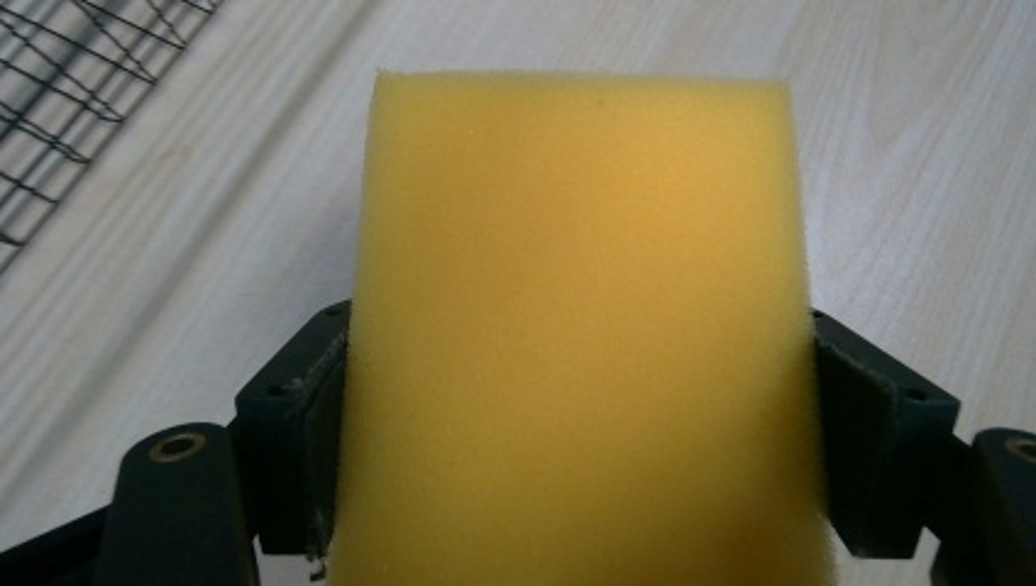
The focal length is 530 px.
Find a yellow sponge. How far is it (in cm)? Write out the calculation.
Location: (580, 448)
Edge pixels: (353, 329), (807, 329)
Size in pixels = 807 − 353 = 454 px
Actual size ≈ 6.6 cm
Depth = focal length × actual size / size in pixels = 530 × 6.6 / 454 = 7.7 cm
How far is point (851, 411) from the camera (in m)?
0.07
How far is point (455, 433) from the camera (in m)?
0.07
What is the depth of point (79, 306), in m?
0.13
